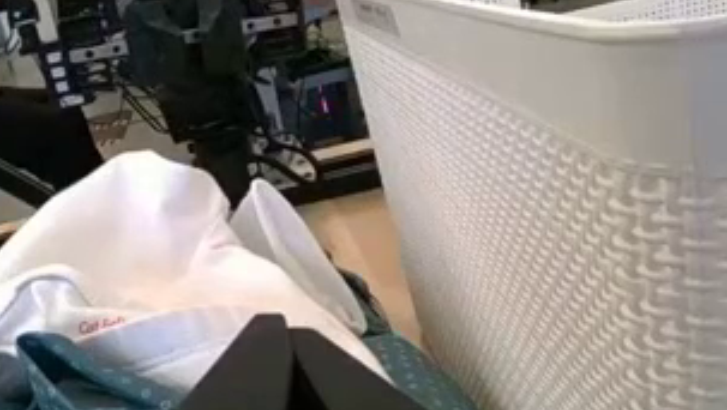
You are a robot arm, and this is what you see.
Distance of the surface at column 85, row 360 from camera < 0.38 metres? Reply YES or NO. YES.
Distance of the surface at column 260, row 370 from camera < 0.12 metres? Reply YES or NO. YES.
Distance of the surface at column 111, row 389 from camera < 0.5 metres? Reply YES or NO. YES.
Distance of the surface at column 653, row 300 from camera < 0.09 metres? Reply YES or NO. NO.
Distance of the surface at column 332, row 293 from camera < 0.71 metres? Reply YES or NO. YES.
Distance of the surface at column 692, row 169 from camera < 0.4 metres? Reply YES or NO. YES.
